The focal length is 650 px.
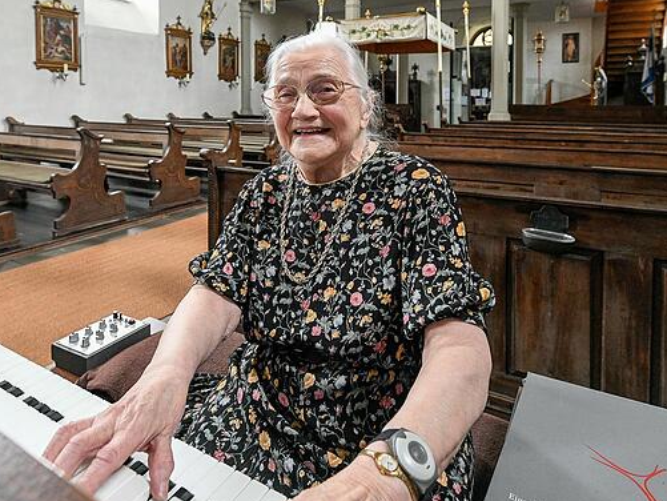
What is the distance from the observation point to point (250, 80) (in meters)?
13.6

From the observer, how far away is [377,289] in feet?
4.39

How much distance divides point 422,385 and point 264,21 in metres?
14.4

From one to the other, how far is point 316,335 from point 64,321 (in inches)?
103

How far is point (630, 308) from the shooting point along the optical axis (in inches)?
88.9

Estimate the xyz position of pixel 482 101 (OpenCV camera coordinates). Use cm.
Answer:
(389, -391, 1765)

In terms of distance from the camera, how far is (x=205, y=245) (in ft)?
17.5

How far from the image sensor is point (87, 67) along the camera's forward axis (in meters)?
9.81

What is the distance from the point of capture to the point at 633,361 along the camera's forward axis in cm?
225

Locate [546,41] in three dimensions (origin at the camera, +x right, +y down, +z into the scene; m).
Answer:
(5.85, -5.76, 18.76)

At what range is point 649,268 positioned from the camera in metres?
2.23

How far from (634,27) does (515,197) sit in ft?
59.3

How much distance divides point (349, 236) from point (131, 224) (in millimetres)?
5222

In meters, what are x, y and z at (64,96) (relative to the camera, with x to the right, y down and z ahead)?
(-4.03, -2.31, 9.44)

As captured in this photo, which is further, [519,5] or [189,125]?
[519,5]

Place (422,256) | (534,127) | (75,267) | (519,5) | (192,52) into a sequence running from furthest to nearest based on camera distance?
(519,5) → (192,52) → (534,127) → (75,267) → (422,256)

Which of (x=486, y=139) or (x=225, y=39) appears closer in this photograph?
(x=486, y=139)

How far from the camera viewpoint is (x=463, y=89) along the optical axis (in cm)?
1578

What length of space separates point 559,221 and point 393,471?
5.46 feet

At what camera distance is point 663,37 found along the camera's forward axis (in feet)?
50.2

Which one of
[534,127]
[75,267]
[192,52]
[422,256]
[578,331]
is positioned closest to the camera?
[422,256]

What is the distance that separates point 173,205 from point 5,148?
270 cm

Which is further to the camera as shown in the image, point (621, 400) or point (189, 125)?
point (189, 125)
